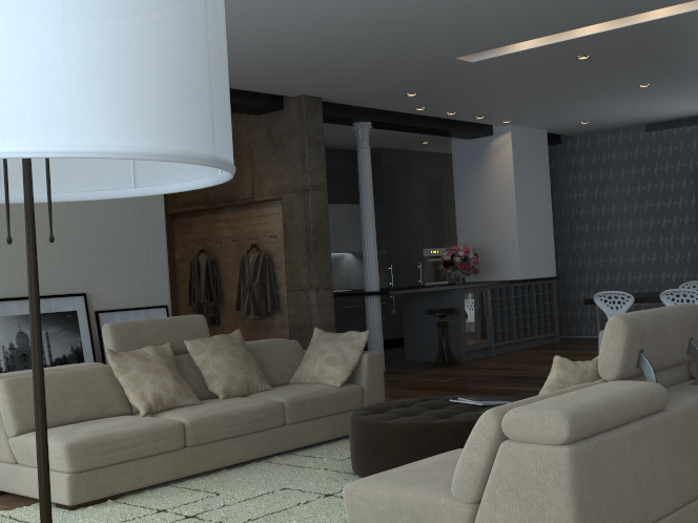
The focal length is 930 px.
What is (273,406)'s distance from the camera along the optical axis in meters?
5.96

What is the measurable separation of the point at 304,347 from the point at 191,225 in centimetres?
231

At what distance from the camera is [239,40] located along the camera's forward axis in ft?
23.4

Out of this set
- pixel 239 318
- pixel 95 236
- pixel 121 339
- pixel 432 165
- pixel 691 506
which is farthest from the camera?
pixel 432 165

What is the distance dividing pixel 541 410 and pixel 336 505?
76.2 inches

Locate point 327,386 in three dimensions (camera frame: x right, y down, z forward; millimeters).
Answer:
(-148, 873, 6491)

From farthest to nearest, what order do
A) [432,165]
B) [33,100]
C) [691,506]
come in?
1. [432,165]
2. [691,506]
3. [33,100]

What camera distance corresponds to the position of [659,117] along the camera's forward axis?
12355mm

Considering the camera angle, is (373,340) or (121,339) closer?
(121,339)

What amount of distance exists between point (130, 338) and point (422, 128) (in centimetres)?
630

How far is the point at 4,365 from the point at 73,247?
3.59 ft

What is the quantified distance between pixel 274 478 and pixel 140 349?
51.4 inches

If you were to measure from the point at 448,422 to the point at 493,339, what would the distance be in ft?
23.1

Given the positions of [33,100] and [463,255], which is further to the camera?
[463,255]

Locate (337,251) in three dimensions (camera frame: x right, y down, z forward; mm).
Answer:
(-158, -146, 13623)

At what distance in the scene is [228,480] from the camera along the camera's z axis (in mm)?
5405

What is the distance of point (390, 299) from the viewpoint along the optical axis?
13.8m

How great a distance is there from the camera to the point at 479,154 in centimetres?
1264

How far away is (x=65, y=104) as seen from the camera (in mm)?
1291

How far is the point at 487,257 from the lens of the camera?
12.6 metres

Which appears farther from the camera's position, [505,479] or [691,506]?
[691,506]

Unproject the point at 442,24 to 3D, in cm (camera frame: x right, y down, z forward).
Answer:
(70, -179, 700)

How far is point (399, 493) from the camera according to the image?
337 centimetres
